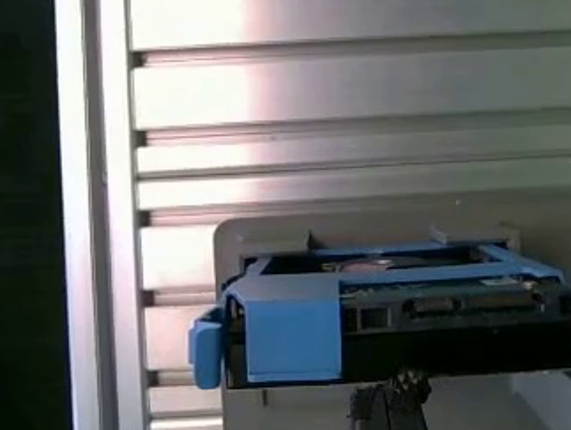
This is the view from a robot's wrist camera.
i need the depth for point (540, 402)

30.2 centimeters

i need the depth for point (16, 36)

116.8 centimeters

i need the depth for the disk at (396, 314)

19.6 centimeters

i need the depth for point (182, 328)

35.8 centimeters

i need the depth for point (221, 261)

34.7 centimeters

